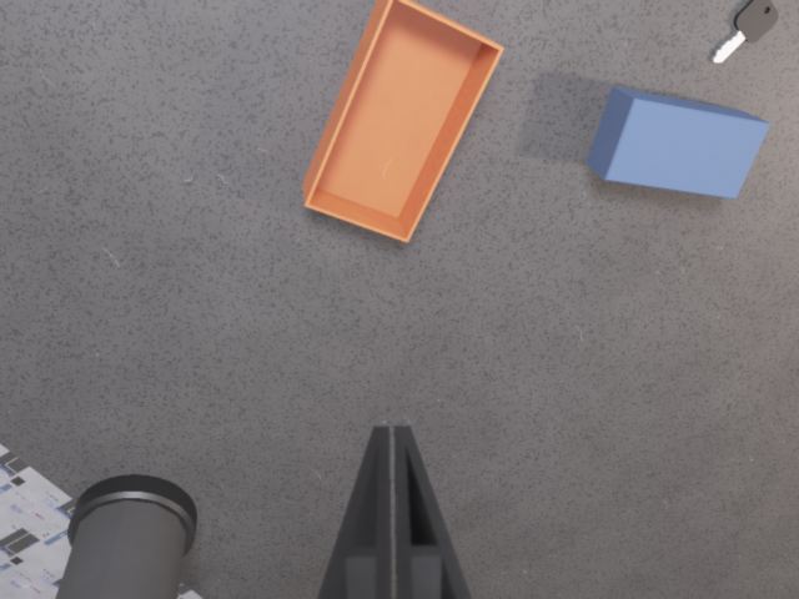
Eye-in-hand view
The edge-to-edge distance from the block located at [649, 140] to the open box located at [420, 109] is 8.5 cm.
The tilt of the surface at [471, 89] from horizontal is 90°.
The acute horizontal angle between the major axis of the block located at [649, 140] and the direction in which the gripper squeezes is 12°.
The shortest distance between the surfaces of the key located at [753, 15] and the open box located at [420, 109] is 14.1 cm.
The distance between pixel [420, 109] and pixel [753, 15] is 20.2 cm.
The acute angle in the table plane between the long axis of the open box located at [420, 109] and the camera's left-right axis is 65°.
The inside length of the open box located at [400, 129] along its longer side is 11.6 cm.
